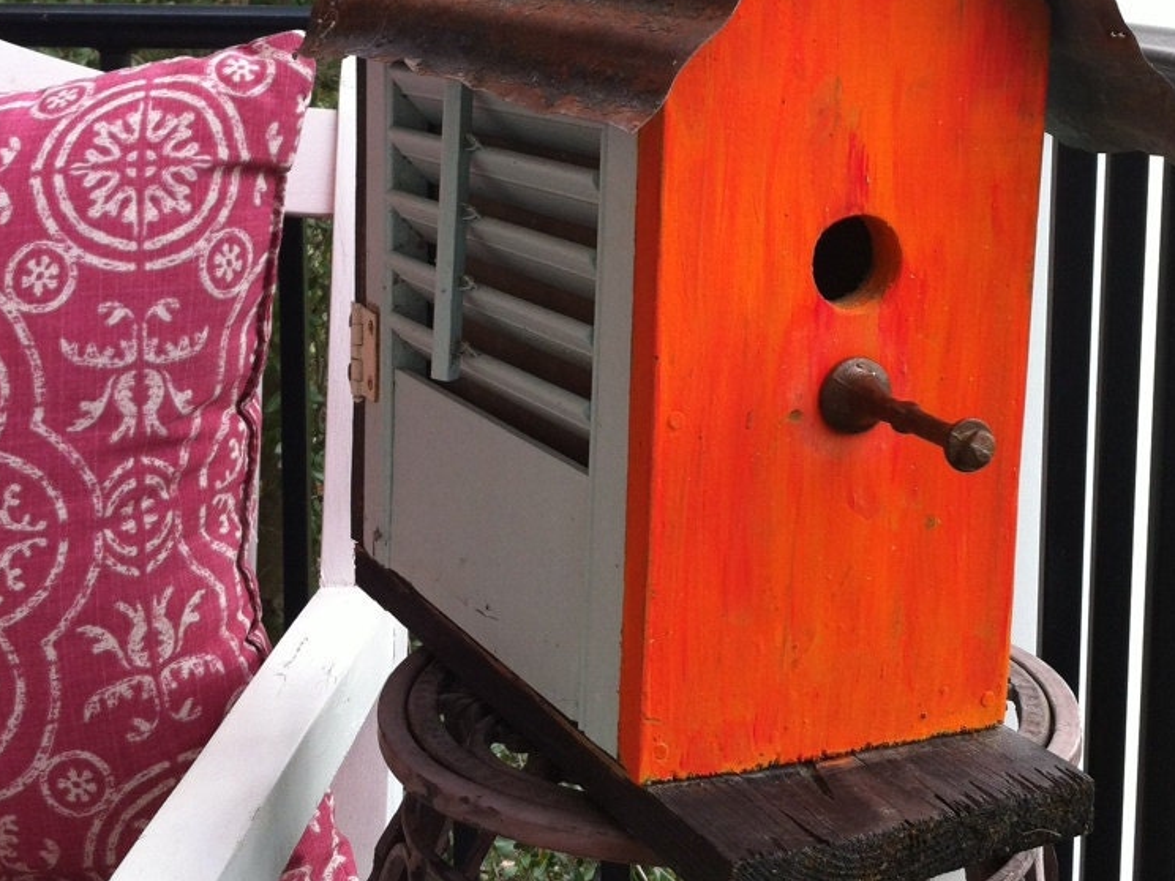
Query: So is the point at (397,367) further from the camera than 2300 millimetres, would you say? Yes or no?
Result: No.
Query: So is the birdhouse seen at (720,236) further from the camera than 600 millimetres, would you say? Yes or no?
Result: Yes.
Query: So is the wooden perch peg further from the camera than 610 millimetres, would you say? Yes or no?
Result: Yes.
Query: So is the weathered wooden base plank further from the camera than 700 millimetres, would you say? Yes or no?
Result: Yes.
